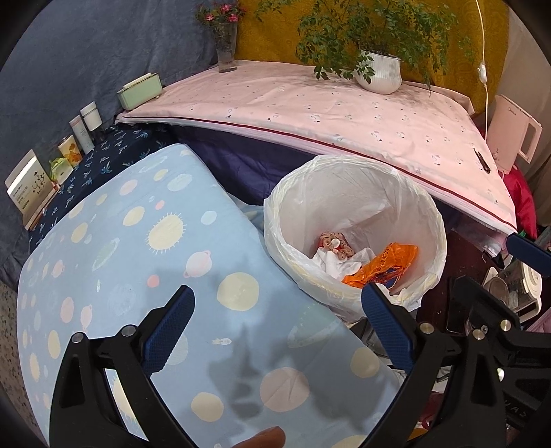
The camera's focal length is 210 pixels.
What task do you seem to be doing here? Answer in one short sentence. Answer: I seem to be handling rubbish at a lined bin, either putting it in or taking it out.
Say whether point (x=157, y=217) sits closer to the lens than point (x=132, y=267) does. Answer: no
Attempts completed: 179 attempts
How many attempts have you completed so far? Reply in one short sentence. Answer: I have completed 179 attempts so far.
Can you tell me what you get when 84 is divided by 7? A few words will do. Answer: It is 12
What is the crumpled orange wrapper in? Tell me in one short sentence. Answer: It is inside the round container lined with a white plastic bag.
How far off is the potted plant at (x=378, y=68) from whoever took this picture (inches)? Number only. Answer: 17.7
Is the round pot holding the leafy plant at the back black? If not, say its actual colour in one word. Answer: White
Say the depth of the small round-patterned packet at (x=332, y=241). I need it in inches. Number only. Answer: 15.6
